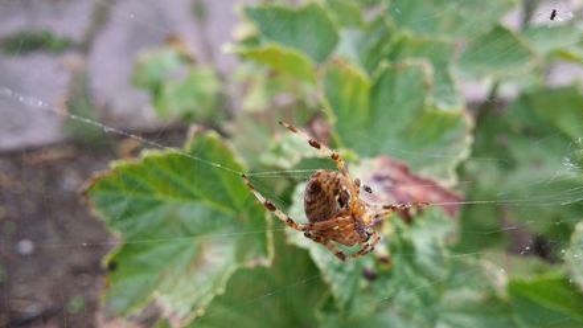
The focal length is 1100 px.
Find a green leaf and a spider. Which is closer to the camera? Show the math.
Green leaf: at (177, 226), depth ~ 26.3 cm
Spider: at (335, 206), depth ~ 22.8 cm
Depths: 22.8 < 26.3
Closer: spider
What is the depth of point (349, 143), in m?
0.27
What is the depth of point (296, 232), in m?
0.24
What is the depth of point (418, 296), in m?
0.25
